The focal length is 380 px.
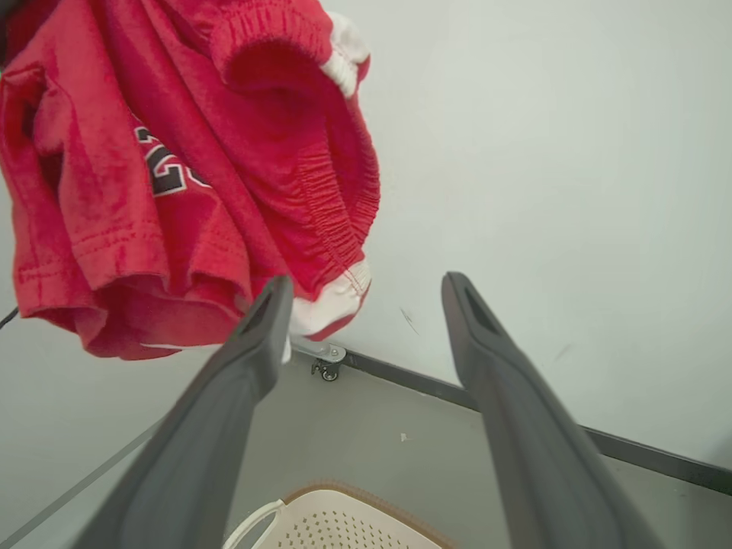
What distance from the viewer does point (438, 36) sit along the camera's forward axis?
443mm

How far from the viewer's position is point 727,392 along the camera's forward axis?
44.4 centimetres

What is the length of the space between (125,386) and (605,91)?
0.775 metres

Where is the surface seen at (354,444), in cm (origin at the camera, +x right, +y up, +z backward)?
(-1.8, -29.1, -64.3)

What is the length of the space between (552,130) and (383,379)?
544 millimetres

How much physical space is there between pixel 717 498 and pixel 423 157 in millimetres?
608

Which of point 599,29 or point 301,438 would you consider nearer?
point 599,29

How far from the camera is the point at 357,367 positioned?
31.76 inches

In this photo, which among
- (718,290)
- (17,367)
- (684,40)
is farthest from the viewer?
(17,367)

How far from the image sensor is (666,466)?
20.86 inches

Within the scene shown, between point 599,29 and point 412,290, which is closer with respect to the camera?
point 599,29

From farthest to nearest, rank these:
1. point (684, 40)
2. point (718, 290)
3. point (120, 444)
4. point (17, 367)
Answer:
point (120, 444) > point (17, 367) > point (718, 290) > point (684, 40)

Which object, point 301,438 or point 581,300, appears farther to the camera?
point 301,438

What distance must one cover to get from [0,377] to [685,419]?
2.956ft

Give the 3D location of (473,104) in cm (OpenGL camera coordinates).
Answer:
(13.0, 20.6, -45.7)

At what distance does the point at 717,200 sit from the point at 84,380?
0.833m

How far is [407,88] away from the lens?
1.608 feet

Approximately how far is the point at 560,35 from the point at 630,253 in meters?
0.248

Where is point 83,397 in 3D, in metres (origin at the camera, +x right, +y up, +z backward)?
(-0.436, -0.191, -0.553)

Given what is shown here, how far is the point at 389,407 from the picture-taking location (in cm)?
70.3

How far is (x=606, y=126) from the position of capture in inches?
15.56

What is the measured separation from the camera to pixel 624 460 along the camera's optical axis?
561mm

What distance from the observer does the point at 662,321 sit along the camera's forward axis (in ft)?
1.476
